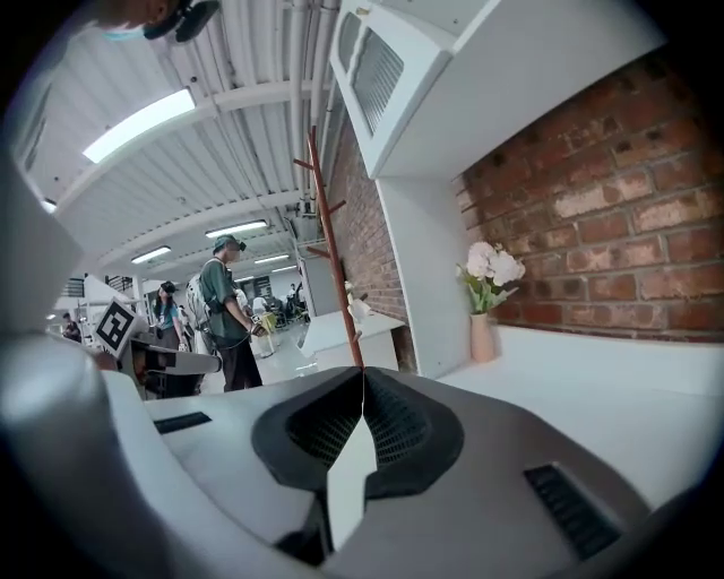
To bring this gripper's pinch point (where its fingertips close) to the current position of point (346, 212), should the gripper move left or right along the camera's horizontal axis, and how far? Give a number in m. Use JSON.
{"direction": "left", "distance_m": 0.187}

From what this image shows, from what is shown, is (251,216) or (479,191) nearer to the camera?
(479,191)

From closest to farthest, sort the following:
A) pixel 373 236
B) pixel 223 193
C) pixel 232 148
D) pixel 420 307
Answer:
pixel 420 307 < pixel 373 236 < pixel 232 148 < pixel 223 193

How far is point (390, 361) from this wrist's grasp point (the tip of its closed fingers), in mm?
959

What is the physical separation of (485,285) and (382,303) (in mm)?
1069

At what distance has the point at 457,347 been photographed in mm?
401

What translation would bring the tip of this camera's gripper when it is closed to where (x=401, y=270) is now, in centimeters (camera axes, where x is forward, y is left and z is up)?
(26.5, -8.8, 8.3)

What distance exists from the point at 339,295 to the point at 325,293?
1.82 meters

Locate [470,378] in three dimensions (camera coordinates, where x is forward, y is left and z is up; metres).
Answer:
(0.340, -0.251, -0.224)

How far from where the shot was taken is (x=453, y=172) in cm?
39.1

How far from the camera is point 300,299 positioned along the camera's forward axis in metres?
4.21

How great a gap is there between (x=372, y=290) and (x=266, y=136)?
7.225 feet

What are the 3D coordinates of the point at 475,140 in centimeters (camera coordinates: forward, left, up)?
(26.0, -23.5, 30.3)

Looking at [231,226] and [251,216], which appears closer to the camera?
[231,226]

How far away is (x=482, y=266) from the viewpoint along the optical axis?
32.2cm

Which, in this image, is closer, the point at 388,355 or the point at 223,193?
the point at 388,355

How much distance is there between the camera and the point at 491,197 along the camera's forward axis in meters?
0.39

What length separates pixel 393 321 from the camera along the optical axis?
109.8 cm

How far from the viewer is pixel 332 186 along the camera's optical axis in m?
2.23

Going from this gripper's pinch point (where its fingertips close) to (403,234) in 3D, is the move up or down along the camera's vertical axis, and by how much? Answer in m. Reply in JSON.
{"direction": "up", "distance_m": 0.166}

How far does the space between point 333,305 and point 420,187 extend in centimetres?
216.4

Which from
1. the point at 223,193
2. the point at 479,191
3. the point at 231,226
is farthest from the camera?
the point at 231,226

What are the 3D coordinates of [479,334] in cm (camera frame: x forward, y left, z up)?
(38.5, -29.5, -12.9)

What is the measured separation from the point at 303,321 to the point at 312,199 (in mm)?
2943

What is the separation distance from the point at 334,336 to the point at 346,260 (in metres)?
1.43

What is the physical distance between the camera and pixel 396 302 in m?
1.15

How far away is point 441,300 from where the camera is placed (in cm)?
39.5
